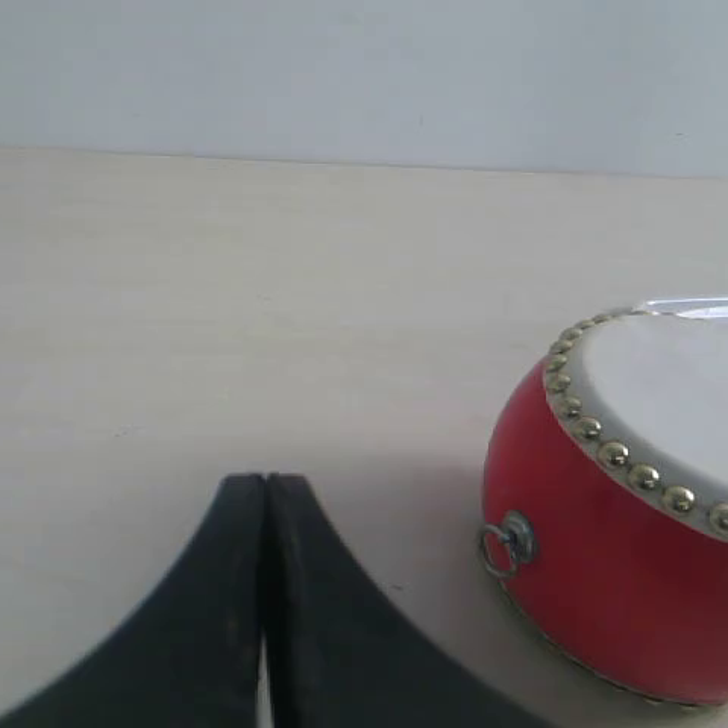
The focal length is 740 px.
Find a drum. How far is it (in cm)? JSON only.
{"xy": [616, 537], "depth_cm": 24.1}
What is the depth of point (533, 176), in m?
0.694
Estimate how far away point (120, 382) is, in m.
0.402
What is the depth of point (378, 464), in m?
0.369
